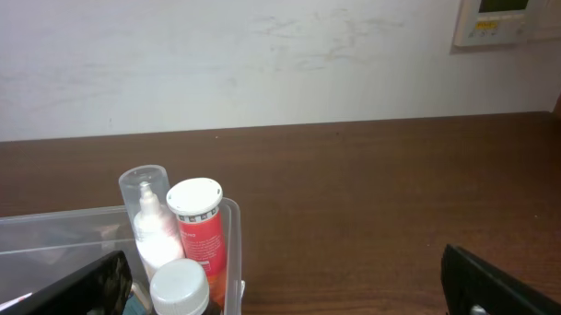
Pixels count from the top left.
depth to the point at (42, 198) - 44 cm.
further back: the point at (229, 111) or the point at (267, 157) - The point at (229, 111).
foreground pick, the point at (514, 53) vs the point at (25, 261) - The point at (25, 261).
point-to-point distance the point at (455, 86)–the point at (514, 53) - 12 cm.
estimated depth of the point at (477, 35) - 56 cm.
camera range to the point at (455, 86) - 61 cm.
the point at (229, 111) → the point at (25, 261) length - 43 cm.
